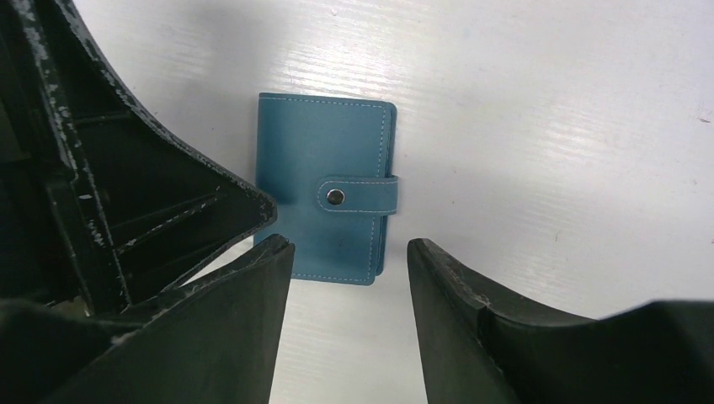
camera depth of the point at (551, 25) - 20.4 cm
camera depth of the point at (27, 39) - 8.6 cm
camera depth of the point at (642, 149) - 21.3 cm
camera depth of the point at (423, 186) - 22.1 cm
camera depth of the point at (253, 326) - 9.8 cm
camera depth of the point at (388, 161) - 20.9 cm
